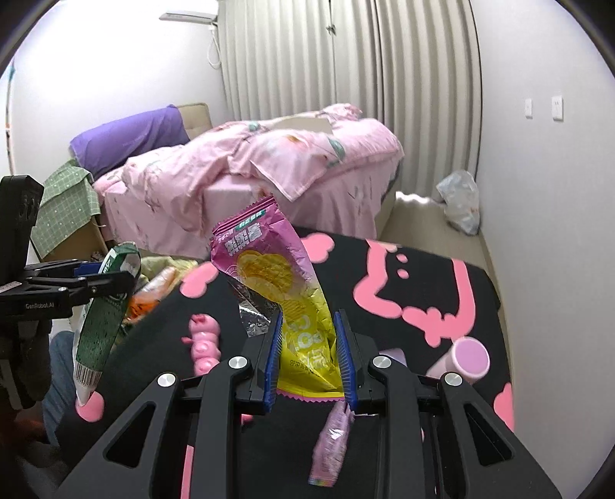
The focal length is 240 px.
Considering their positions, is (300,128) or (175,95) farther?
(175,95)

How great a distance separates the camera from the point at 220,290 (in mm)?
347

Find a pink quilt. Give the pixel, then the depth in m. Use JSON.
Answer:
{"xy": [269, 169], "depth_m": 0.506}

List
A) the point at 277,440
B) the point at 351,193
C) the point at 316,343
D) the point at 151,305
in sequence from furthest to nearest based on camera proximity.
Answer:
the point at 351,193 → the point at 151,305 → the point at 277,440 → the point at 316,343

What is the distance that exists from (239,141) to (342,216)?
0.398 meters

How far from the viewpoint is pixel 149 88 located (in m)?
1.544

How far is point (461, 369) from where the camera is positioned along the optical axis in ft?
0.552

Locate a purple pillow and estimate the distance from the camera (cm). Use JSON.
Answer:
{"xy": [126, 142], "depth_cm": 142.5}

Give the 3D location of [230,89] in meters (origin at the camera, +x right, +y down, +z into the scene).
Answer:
(-0.918, -1.927, 2.287)

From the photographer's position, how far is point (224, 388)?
60 mm

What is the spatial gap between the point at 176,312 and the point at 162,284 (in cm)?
9.1

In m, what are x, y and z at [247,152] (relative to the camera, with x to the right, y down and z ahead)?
(-0.162, -0.264, 0.596)

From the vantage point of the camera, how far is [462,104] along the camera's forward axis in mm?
1416

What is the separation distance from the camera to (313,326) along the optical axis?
4.52 inches

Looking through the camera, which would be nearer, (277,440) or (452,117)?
(277,440)

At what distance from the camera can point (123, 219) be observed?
109.8cm

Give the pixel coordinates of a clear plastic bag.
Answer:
[460, 200]

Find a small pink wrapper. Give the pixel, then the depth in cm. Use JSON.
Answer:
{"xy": [331, 439], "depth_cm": 15.8}

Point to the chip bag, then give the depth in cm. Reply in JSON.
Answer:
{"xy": [281, 292], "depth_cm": 12.2}

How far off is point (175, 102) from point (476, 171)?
2.994 m

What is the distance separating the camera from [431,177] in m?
1.898

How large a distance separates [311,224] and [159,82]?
2.475 meters

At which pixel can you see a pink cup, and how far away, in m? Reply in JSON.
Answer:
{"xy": [462, 358], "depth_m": 0.179}
